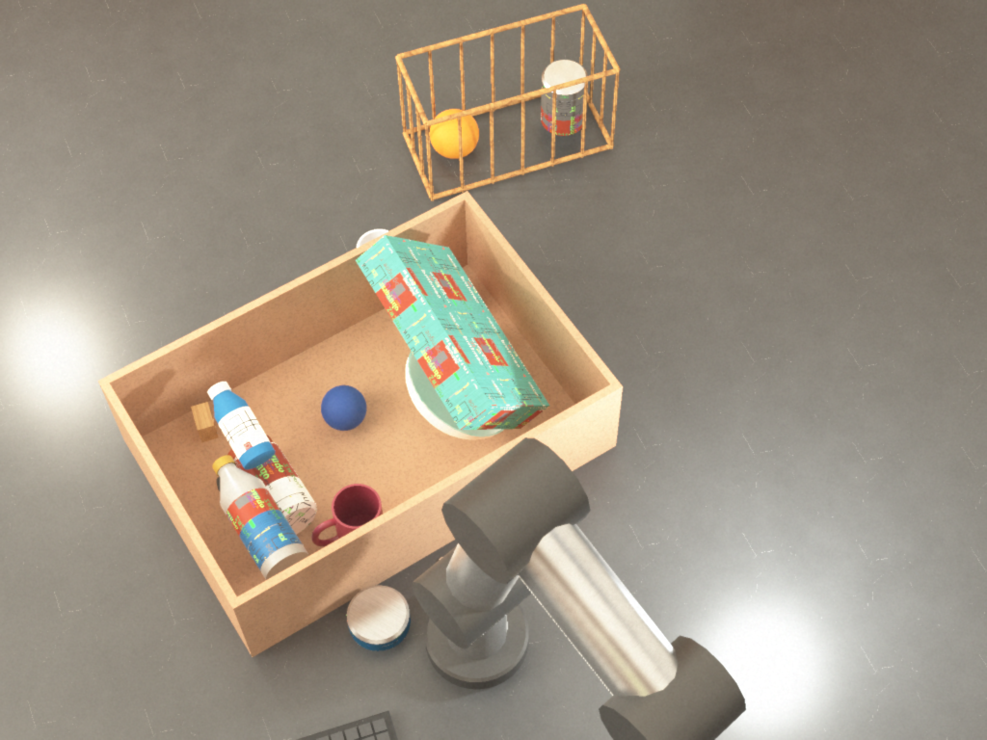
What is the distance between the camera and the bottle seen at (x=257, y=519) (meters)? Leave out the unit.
2.11
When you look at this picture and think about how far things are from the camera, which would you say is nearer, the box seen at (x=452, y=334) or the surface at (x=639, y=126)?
box seen at (x=452, y=334)
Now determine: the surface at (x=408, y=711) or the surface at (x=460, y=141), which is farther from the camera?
surface at (x=460, y=141)
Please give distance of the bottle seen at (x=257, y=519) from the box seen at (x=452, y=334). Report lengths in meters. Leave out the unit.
0.36
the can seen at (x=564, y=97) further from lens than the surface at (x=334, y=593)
yes
